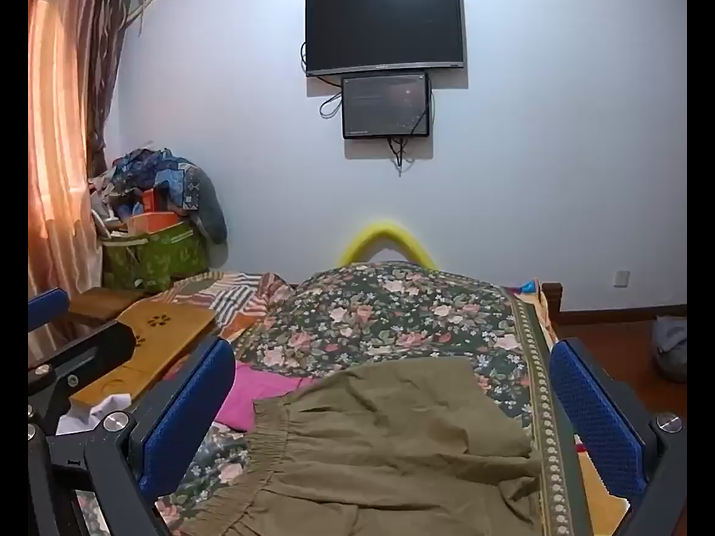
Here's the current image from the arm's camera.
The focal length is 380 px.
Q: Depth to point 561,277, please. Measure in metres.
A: 1.7 metres.
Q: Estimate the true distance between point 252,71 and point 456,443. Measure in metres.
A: 1.8 metres.
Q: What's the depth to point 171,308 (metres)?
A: 1.1 metres.
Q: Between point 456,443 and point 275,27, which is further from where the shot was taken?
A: Point 275,27.
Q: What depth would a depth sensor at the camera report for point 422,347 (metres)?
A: 0.7 metres.
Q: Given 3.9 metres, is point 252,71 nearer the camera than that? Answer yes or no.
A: Yes.
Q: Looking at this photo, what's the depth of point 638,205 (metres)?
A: 1.5 metres.
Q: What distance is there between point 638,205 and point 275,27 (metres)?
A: 2.0 metres.
